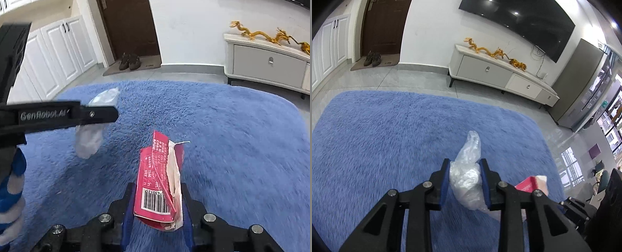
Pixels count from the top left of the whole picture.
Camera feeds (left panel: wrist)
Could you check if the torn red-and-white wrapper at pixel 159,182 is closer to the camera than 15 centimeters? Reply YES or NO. YES
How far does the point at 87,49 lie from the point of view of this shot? 194.4 centimeters, roughly.
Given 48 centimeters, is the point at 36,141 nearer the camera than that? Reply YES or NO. YES
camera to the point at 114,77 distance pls 177.7 centimeters.
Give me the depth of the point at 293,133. Maybe 15.9 centimeters.
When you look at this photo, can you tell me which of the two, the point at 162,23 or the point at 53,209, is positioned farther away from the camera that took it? The point at 162,23 is further.
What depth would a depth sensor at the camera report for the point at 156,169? The depth is 10.6 centimeters.
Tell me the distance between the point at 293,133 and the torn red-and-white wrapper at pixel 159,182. The distance is about 19.7 centimeters.
